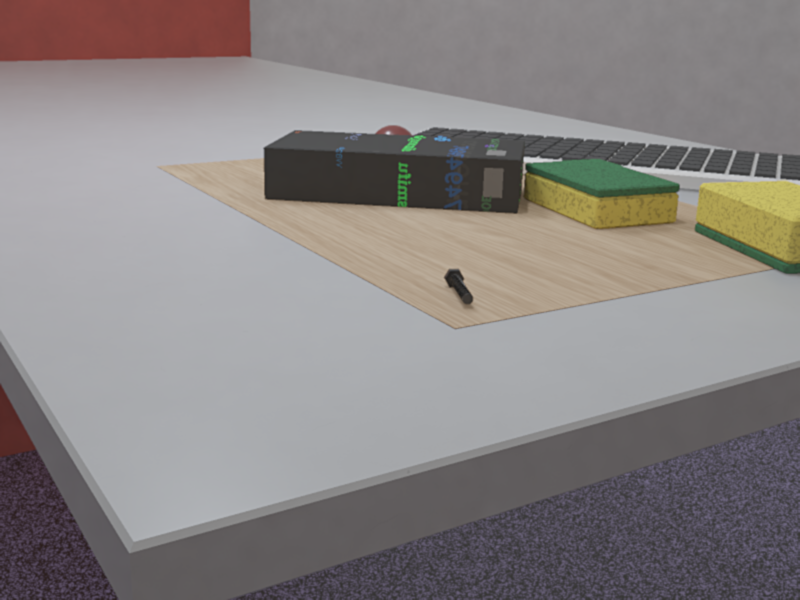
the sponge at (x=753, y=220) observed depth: 57.6 cm
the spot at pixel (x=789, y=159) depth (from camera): 82.1 cm
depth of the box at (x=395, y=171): 68.2 cm
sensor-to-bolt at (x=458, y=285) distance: 49.2 cm
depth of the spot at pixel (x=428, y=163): 67.7 cm
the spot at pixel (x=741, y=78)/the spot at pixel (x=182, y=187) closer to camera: The spot at pixel (x=182, y=187)
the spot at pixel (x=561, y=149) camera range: 84.4 cm
